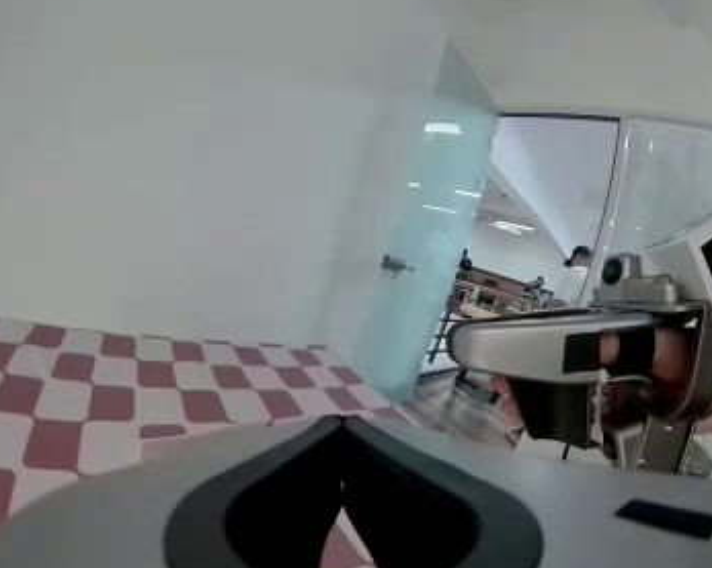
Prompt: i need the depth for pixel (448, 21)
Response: 173.2cm.

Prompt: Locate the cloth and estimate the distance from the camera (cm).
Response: (72, 386), 34.6cm

